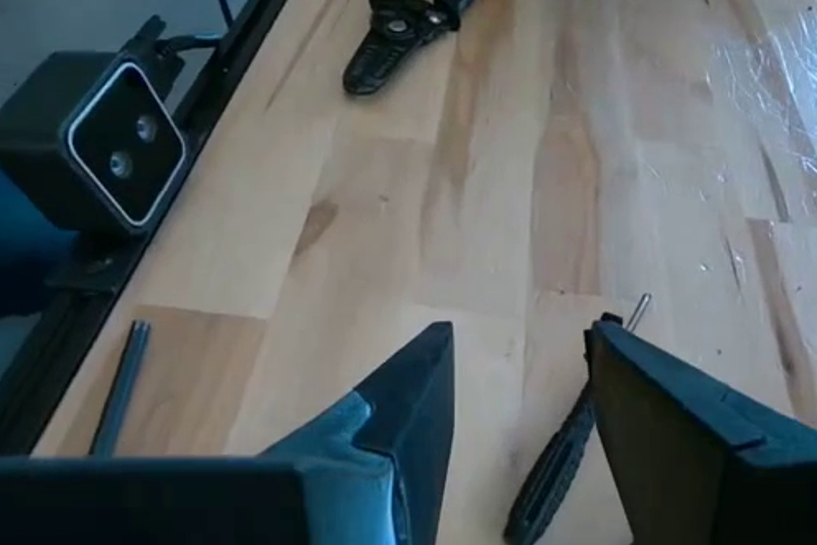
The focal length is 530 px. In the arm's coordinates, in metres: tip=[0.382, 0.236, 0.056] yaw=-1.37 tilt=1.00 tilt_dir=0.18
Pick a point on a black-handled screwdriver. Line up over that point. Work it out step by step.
Black-handled screwdriver: pixel (555, 458)
Spot straight below the gripper: (500, 442)
Gap right in the image ≈ 0.015 m
Gap up in the image ≈ -0.006 m
Image right, in the arm's axes = (cos(yaw), sin(yaw)) = (cos(-1.37), sin(-1.37)) = (0.199, -0.980)
Image up, in the arm's axes = (-sin(yaw), cos(yaw)) = (0.980, 0.199)
Move = gap right × image right + gap up × image up = 0.015 × (0.199, -0.980) + (-0.006) × (0.980, 0.199) = (-0.003, -0.016) m
New position = tip + move = (0.382, 0.236) + (-0.003, -0.016) = (0.379, 0.220) m
Length of the move = √((-0.003)² + (-0.016)²) = 0.016 m
Lined up before moving (within 0.02 m)? 0.016 < 0.02, so yes
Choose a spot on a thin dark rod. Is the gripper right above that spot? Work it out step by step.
Thin dark rod: pixel (119, 386)
Spot straight below the gripper: (500, 442)
Gap right in the image ≈ -0.117 m
Gap up in the image ≈ 0.013 m
Image right, in the arm's axes = (cos(yaw), sin(yaw)) = (cos(-1.37), sin(-1.37)) = (0.199, -0.980)
Image up, in the arm's axes = (-sin(yaw), cos(yaw)) = (0.980, 0.199)
Move = gap right × image right + gap up × image up = -0.117 × (0.199, -0.980) + 0.013 × (0.980, 0.199) = (-0.011, 0.117) m
New position = tip + move = (0.382, 0.236) + (-0.011, 0.117) = (0.371, 0.353) m
Length of the move = √((-0.011)² + 0.117²) = 0.118 m
Lined up (within 0.02 m)? 0.118 ≥ 0.02, so no
